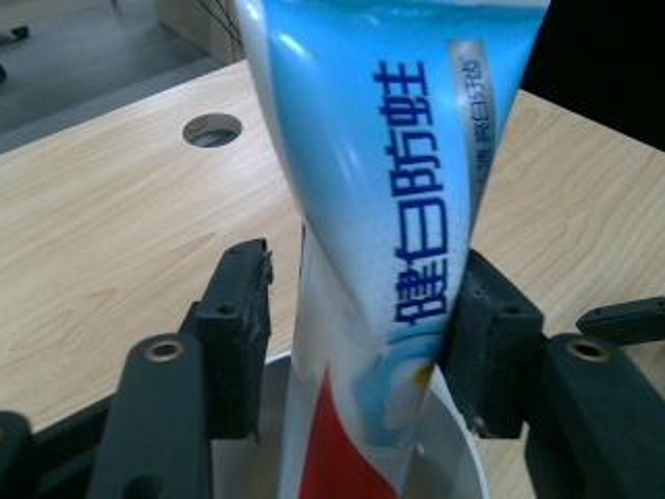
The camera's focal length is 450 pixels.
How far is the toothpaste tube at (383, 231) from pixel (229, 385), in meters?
0.036 meters
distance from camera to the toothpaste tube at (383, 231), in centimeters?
7.4 centimeters
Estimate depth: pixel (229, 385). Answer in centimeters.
7.4 centimeters
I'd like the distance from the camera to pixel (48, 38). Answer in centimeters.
177.3 centimeters
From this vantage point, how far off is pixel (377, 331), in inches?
3.1 inches
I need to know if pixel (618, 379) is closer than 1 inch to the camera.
no
